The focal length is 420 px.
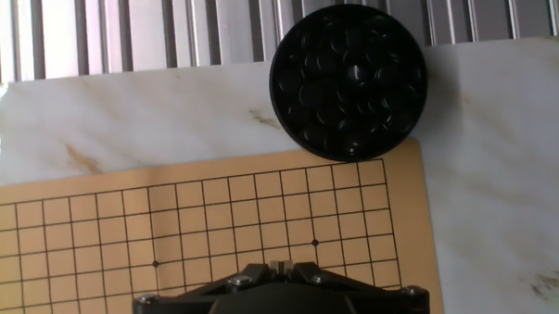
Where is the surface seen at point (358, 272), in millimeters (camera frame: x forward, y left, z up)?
(376, -71, -104)

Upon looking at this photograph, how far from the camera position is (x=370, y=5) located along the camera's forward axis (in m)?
0.391

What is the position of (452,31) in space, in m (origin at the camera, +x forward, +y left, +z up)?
(0.391, -0.163, 0.118)

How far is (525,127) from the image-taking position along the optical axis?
38.5 centimetres

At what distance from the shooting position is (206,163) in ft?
1.250

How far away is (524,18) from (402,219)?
0.223m

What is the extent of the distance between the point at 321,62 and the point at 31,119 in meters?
0.264

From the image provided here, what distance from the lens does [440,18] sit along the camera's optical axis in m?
0.391

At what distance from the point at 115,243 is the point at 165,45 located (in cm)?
18.3

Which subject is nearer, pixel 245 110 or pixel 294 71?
pixel 294 71

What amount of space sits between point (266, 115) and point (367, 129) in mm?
95

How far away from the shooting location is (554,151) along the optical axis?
1.259 feet

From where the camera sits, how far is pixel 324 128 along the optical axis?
0.344 m

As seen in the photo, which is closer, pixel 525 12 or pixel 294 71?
pixel 294 71

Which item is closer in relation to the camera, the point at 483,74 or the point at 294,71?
the point at 294,71

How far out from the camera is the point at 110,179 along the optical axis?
0.379 m

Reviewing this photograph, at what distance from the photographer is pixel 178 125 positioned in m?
0.383

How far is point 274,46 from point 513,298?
315 mm

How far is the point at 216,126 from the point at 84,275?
174 millimetres

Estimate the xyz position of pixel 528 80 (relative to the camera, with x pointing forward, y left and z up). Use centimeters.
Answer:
(38.8, -23.3, 7.2)

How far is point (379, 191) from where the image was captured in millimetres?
380
